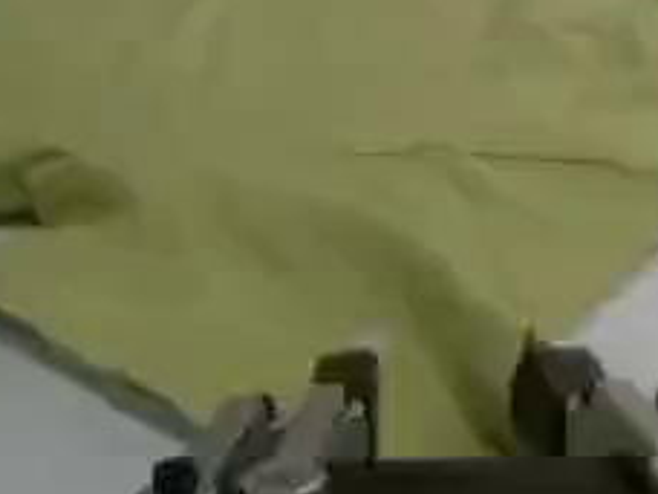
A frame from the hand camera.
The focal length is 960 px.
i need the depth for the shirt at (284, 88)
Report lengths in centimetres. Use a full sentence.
The shirt at (284, 88) lies at roughly 35.1 cm from the camera.

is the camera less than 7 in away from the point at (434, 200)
nope

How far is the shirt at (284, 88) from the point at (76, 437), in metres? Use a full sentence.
From the shirt at (284, 88) to the point at (76, 437) it is 0.163 m.

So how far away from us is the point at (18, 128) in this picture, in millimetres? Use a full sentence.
The point at (18, 128) lies at roughly 333 mm from the camera.

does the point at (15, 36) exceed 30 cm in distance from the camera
yep

